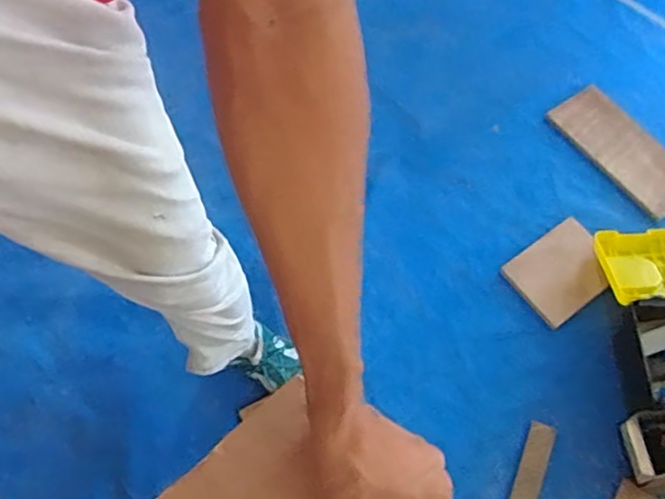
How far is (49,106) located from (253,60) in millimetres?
211

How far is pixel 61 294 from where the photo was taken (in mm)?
1355

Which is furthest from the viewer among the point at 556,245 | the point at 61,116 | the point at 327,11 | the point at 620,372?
the point at 556,245

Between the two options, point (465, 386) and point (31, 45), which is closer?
point (31, 45)

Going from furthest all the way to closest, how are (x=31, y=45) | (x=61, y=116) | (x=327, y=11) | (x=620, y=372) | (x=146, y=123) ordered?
(x=620, y=372)
(x=146, y=123)
(x=61, y=116)
(x=31, y=45)
(x=327, y=11)

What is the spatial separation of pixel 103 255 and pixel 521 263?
93.8 cm

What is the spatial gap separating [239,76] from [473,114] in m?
1.360

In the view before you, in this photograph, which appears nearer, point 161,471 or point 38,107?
point 38,107

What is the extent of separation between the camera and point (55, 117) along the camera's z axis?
452 millimetres

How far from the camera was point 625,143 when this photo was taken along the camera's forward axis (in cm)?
142.8

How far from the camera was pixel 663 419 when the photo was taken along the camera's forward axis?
1.067 meters

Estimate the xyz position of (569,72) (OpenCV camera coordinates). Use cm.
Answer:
(62.9, -46.9, 153.8)

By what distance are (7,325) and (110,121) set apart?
98.7 cm

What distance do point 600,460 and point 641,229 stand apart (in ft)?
1.730

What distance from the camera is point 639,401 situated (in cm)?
109.5

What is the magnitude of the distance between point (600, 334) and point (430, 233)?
436mm

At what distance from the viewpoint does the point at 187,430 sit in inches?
47.02

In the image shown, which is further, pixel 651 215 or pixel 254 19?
pixel 651 215

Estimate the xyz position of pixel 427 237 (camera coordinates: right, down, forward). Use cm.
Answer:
(22.0, -2.7, 136.9)

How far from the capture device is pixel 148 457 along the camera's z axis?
1179 mm

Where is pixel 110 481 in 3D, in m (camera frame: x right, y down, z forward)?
(-0.398, 0.424, 1.163)

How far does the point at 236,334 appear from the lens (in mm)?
985

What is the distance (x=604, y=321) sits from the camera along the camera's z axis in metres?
1.164
